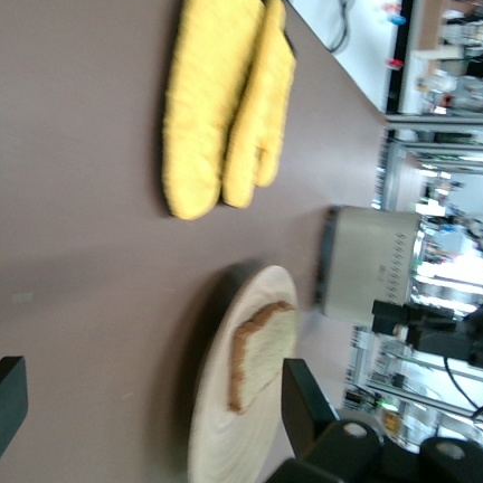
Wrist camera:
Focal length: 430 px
State whether the bread at pixel (x=263, y=340) appears left or right of the gripper. Answer: right
The plate at pixel (x=228, y=448) within 30 inches of the fingers' ends? Answer: Yes
How deep is the bread at pixel (x=263, y=340) relative to the fingertips, in the gripper's pointing direction (inches)? Answer: 14.7
